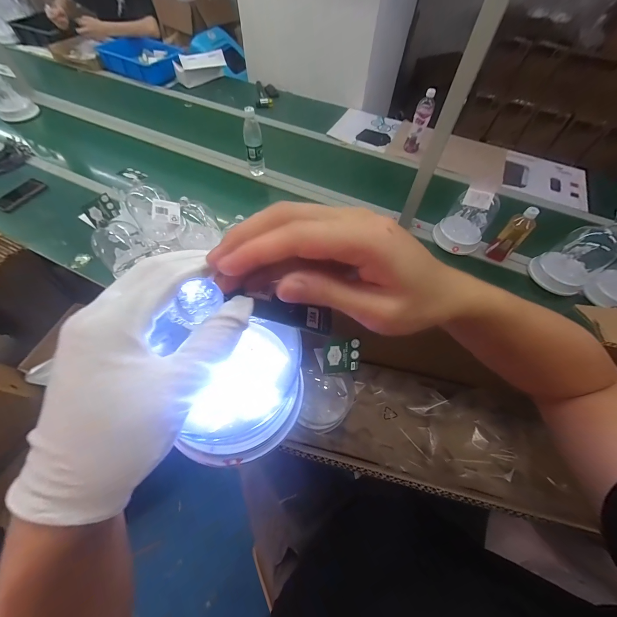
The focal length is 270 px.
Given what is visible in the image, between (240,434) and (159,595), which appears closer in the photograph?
(240,434)

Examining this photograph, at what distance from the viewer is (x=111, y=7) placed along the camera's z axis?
164.6 centimetres

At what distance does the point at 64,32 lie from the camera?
1552 mm

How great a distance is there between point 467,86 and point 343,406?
0.744 meters

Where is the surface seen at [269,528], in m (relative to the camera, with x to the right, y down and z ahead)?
(-0.070, 0.401, 0.496)

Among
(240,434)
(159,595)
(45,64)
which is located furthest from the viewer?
(45,64)

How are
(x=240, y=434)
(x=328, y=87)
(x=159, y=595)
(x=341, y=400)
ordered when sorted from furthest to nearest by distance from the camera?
1. (x=328, y=87)
2. (x=159, y=595)
3. (x=341, y=400)
4. (x=240, y=434)

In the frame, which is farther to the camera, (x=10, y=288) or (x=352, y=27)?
(x=352, y=27)

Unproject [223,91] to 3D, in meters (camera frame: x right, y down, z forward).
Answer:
(-0.453, -1.162, 1.456)

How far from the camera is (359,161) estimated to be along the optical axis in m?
1.232

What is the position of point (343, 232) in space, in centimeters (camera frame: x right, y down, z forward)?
(1.7, -3.8, 13.4)

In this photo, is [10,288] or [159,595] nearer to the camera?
[10,288]

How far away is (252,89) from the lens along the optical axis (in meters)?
1.446

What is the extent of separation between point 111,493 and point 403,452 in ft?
1.843

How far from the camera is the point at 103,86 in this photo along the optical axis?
1570 millimetres

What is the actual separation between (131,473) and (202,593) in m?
1.414

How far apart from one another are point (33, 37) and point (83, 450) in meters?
2.794

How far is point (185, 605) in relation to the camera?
102.3 centimetres

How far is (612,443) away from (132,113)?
2.218 m

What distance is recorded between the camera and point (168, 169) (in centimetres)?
125.8

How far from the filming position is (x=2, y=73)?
119.2 cm

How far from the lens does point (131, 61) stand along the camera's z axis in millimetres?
1458

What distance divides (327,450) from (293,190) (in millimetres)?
923
